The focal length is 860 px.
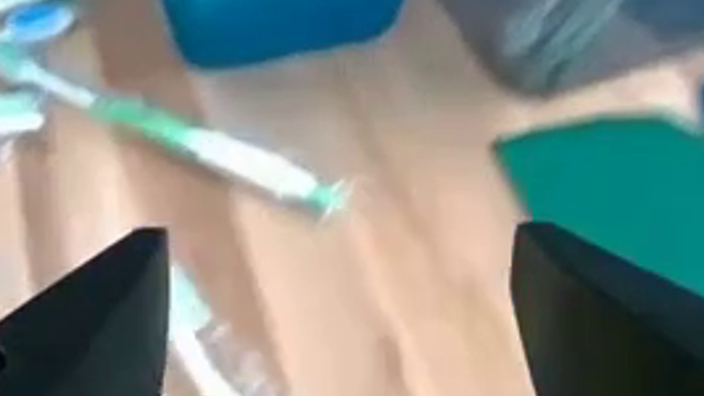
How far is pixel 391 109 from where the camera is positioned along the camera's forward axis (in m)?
0.394

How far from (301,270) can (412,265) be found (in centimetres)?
4.5

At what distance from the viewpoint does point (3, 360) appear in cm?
6.8

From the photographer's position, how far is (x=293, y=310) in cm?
33.6

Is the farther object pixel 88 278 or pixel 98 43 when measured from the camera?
pixel 98 43

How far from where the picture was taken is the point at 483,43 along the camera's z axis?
1.309ft

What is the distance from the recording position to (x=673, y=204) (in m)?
0.372

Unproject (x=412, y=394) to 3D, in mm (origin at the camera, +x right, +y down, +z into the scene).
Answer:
(21, 70, 322)

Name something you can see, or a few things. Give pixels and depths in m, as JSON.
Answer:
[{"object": "green-and-white toothbrush", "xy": [204, 149], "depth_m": 0.372}]

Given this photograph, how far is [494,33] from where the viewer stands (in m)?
0.383

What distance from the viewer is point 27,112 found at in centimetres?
37.6

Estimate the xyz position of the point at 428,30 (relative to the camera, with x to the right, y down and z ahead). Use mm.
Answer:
(37, -84, 423)

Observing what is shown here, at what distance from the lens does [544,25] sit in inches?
14.19

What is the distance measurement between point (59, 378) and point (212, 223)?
0.955 ft

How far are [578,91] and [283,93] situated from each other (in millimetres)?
138

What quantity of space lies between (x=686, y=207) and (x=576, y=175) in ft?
0.150

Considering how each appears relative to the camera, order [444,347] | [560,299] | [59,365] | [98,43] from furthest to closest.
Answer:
[98,43], [444,347], [560,299], [59,365]

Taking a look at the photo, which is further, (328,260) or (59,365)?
(328,260)
